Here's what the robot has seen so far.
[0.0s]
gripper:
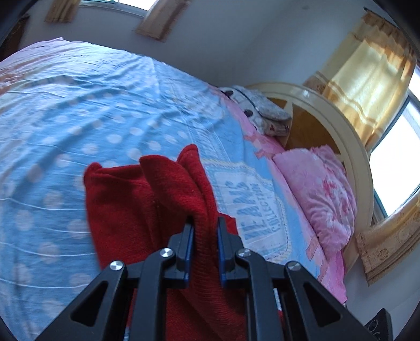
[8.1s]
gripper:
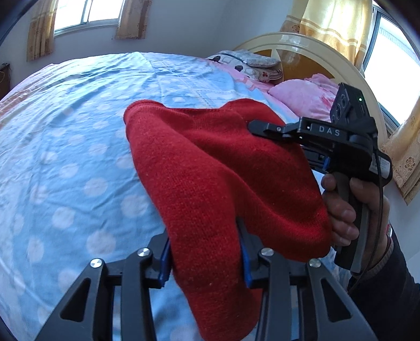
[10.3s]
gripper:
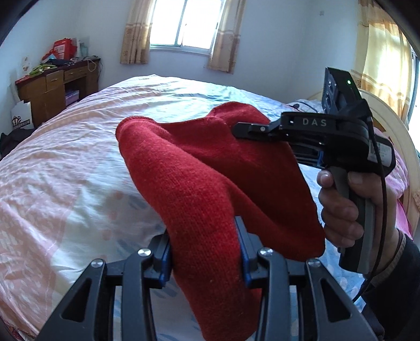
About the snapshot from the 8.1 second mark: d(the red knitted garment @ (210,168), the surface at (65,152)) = 8.7 inches
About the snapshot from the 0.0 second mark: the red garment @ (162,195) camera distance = 4.6 inches
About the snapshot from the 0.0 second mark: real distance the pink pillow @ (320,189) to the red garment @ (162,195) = 29.6 inches
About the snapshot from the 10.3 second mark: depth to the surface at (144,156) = 4.4 inches
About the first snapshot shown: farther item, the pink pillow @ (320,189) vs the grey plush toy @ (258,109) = the grey plush toy
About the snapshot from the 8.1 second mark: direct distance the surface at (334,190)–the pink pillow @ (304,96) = 28.5 inches
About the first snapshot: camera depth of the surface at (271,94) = 50.3 inches
